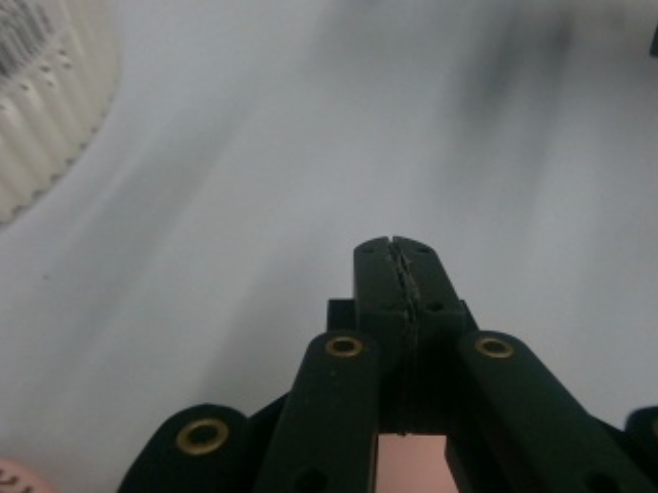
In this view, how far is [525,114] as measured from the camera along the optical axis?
20.5 cm

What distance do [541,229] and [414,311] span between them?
12.8 cm

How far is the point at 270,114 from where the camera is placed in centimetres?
18.7

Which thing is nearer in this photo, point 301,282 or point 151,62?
point 301,282

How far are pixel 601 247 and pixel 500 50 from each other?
0.374ft

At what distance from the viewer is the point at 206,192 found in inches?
6.60

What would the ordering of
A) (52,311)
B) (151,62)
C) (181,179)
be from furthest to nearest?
(151,62), (181,179), (52,311)

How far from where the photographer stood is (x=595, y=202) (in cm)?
18.7

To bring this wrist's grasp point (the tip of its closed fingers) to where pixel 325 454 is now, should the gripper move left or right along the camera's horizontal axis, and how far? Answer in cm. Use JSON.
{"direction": "left", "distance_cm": 1.6}

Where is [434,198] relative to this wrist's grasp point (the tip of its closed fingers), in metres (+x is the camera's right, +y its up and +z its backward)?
(0.027, 0.026, -0.066)

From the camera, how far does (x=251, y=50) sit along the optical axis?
20.3 centimetres

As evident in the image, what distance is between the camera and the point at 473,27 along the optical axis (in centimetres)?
22.8

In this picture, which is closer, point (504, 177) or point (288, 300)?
point (288, 300)

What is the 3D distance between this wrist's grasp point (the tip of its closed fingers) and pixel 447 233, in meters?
0.068

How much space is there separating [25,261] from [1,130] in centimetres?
4.5

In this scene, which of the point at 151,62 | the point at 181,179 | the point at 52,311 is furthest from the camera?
the point at 151,62

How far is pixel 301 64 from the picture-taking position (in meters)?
0.202

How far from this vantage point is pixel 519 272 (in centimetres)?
16.7

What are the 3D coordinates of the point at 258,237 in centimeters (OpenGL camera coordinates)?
(-2.5, 0.3, -16.2)

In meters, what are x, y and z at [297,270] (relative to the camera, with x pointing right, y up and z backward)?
(-0.011, -0.008, -0.158)

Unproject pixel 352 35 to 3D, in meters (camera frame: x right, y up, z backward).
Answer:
(0.012, 0.103, -0.215)

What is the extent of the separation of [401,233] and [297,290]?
0.046m

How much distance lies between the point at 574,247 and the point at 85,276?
18.1 cm

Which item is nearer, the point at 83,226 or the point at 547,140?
the point at 83,226

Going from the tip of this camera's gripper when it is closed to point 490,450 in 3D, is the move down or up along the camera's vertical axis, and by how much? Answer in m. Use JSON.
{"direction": "down", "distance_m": 0.020}

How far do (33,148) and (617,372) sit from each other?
0.681 ft

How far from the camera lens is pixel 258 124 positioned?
184 millimetres
